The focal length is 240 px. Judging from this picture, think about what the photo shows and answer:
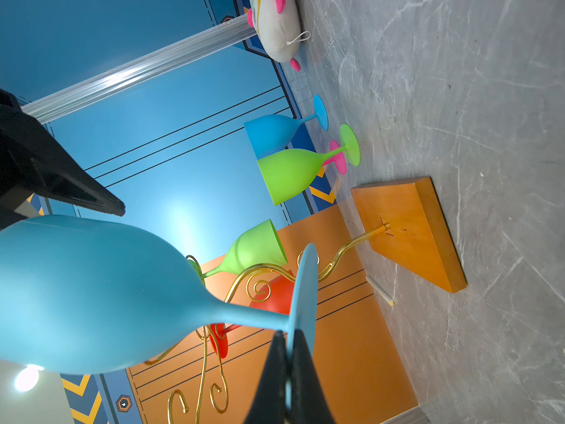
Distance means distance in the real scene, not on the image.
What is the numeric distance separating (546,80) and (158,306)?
0.722ft

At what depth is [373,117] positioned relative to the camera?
310 mm

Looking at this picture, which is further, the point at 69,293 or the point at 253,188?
the point at 253,188

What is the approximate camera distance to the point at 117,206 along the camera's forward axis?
18.4cm

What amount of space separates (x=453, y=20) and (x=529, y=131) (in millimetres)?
87

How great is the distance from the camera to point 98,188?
0.578 feet

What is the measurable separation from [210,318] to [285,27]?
0.453m

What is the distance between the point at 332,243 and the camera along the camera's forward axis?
72.7 centimetres

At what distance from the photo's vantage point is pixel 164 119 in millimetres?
761

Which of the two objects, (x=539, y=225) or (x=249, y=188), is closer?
(x=539, y=225)

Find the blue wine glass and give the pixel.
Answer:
(79, 293)

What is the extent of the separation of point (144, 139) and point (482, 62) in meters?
0.840

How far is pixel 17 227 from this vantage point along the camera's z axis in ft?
0.353

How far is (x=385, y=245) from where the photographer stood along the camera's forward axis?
385 millimetres

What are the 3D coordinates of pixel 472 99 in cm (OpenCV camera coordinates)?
(13.8, -7.7, 16.8)

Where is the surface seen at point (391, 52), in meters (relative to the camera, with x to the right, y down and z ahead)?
(0.108, -0.148, 0.230)

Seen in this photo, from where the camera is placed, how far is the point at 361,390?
701mm

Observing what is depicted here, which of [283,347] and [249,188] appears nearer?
[283,347]
